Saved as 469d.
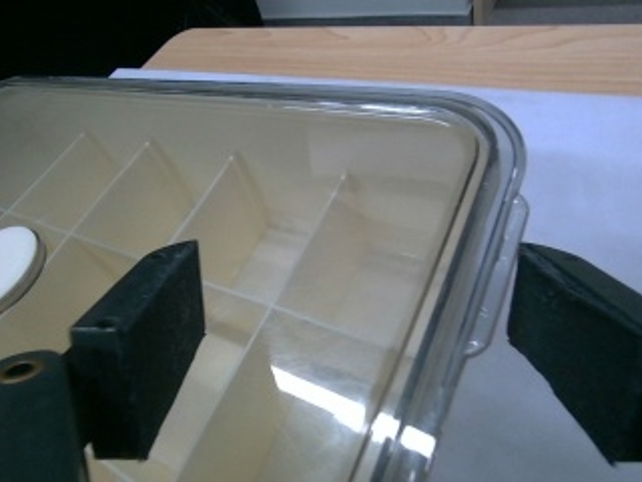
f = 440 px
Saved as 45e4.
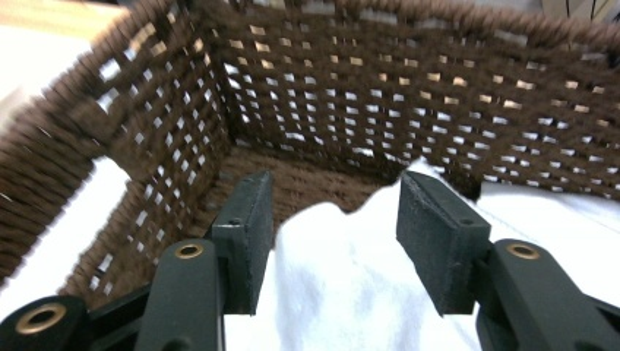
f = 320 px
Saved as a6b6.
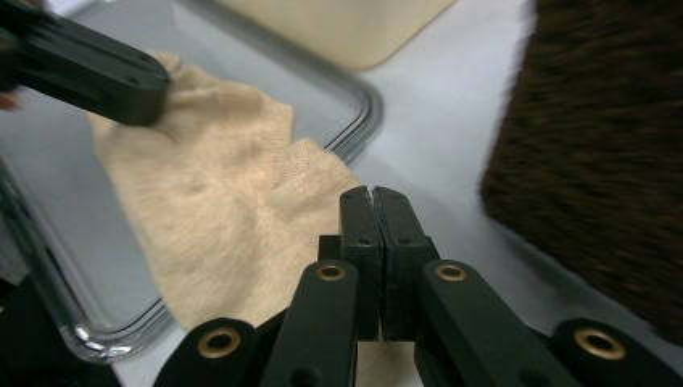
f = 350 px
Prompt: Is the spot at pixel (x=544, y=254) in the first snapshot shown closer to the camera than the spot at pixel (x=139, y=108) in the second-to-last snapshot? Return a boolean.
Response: True

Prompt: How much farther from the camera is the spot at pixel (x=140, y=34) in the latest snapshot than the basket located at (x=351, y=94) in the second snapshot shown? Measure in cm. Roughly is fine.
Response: 10

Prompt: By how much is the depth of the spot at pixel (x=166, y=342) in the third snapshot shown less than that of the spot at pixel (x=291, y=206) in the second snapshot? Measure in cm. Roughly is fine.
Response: 5

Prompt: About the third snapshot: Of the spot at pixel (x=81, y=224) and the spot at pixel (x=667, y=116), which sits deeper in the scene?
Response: spot at pixel (x=81, y=224)

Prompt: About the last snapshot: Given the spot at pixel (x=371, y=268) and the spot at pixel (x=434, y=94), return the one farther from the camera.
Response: spot at pixel (x=434, y=94)

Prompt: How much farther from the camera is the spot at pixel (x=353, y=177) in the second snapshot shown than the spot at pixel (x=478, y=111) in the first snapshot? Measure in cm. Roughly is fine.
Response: 9

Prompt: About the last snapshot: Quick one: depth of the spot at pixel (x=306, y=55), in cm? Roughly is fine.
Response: 24

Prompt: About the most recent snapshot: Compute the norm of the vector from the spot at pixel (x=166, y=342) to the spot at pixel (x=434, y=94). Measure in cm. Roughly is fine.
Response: 19

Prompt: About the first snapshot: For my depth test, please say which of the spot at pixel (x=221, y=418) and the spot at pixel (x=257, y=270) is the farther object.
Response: spot at pixel (x=257, y=270)

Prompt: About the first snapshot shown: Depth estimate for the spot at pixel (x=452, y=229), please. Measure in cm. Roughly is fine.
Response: 11

